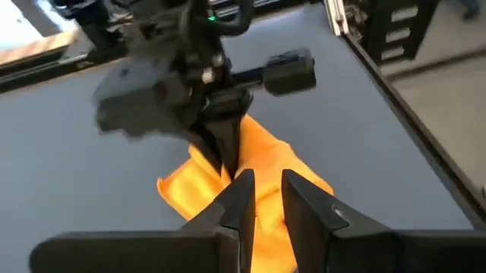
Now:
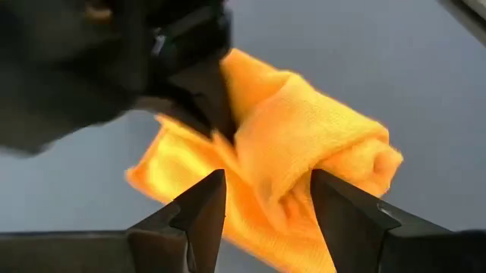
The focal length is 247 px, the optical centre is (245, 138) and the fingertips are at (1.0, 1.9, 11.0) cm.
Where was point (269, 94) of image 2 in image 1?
[266, 150]
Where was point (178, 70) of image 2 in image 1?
[211, 121]
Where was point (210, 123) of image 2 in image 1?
[221, 161]
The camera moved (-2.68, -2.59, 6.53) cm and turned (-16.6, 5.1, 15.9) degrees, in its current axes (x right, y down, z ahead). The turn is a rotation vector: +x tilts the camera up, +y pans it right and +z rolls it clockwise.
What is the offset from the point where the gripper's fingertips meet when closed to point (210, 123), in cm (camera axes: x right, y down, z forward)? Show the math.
In image 1: (221, 161)
Lens distortion: small
Corrected for the turn = (221, 161) rotated by (16.6, -5.1, -15.9) degrees = (196, 99)
Shift in y = 99 - 123 = -24 px
Pixels from centre = 99 - 138 = -39 px
Depth = (focal length * move down - pixels from centre * move ahead) / shift = (247 * (-2.59) - (-39) * 6.53) / (-24) = (-639.73 - (-254.67)) / (-24) = -385.06 / (-24) = 16.0 cm
Right of the camera = (x - centre x) * depth / focal length = (210 - 245) * 16.0 / 247 = -2.3 cm
Down from the camera = (y - centre y) * depth / focal length = (123 - 138) * 16.0 / 247 = -1.0 cm
Offset = (right, down, depth) - fingertips = (-2.3, -1.0, 16.0) - (1.0, 1.9, 11.0) = (-3.3, -2.9, 5.0) cm
Between the fingers? no
